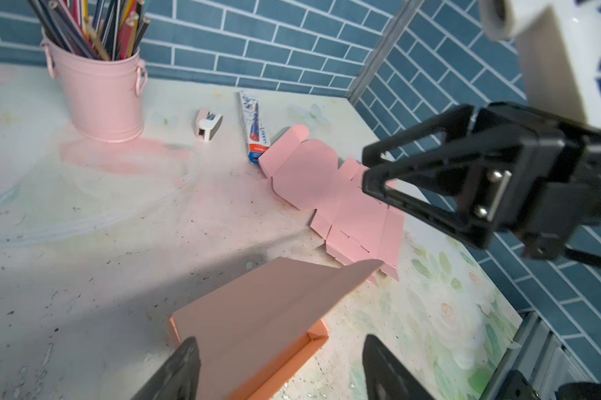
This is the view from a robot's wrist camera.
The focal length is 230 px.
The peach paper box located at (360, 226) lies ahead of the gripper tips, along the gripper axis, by 0.338 m.
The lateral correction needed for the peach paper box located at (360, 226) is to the right.
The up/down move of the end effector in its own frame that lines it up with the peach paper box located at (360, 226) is 0.144 m down.
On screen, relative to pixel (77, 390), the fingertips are higher.
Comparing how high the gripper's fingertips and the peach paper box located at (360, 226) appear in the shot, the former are lower.
